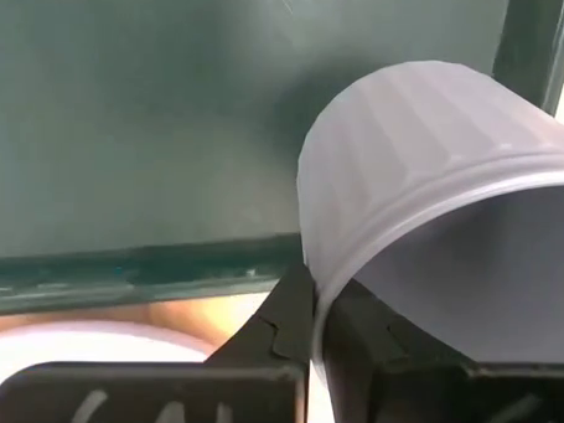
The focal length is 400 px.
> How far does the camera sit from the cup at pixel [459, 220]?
15.6 centimetres.
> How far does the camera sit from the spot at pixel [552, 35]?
17.6 centimetres.
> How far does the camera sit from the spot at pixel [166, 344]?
19.7 centimetres.
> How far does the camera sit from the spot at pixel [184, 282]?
19.7 centimetres.
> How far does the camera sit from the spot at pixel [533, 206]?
13.6 centimetres.
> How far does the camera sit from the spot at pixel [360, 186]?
9.3 centimetres.
